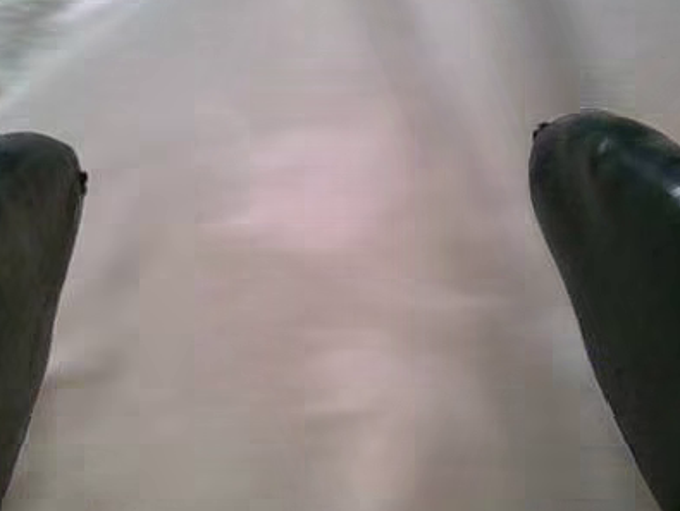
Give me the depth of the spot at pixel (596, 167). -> 3.3 inches
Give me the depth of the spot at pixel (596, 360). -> 3.4 inches
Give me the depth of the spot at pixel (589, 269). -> 3.4 inches
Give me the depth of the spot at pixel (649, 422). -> 3.0 inches
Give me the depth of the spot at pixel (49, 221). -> 3.3 inches
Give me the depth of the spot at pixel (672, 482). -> 2.9 inches
